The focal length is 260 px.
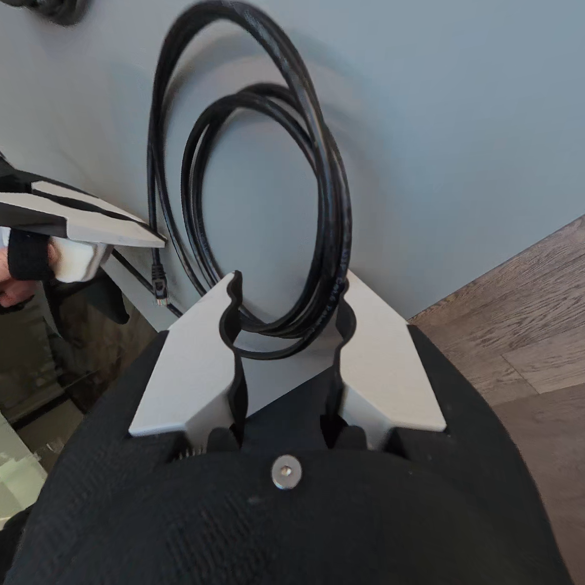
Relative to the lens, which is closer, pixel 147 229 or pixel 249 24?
pixel 249 24

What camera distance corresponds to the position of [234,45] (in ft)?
0.437

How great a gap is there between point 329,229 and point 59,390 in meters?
5.664

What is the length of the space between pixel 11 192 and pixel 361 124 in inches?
9.89

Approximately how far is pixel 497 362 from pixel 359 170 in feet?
3.270

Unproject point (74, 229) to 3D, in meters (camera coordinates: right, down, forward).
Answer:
(-0.154, -0.045, 0.179)

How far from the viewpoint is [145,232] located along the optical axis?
0.693 ft

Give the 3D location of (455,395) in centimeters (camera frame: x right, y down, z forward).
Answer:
(4.4, 2.8, 6.9)

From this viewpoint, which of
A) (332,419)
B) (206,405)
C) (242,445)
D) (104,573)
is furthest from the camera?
(242,445)

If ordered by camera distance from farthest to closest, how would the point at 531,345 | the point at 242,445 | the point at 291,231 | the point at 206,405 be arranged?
the point at 531,345, the point at 242,445, the point at 291,231, the point at 206,405

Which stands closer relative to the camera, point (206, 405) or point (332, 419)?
point (206, 405)

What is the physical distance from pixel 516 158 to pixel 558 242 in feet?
2.657

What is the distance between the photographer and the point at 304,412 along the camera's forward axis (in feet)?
0.755

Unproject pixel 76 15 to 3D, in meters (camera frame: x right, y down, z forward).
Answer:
(-0.152, -0.195, 0.179)

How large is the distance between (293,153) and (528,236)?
0.376 feet

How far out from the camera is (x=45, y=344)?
3.493 metres

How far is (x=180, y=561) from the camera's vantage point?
4.0 cm

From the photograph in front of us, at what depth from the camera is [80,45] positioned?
19.0 cm

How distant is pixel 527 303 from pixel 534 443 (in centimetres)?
53.1

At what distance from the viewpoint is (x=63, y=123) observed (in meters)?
0.243

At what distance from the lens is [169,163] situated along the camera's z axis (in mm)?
193

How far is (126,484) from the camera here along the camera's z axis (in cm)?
5.1

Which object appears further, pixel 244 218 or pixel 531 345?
pixel 531 345
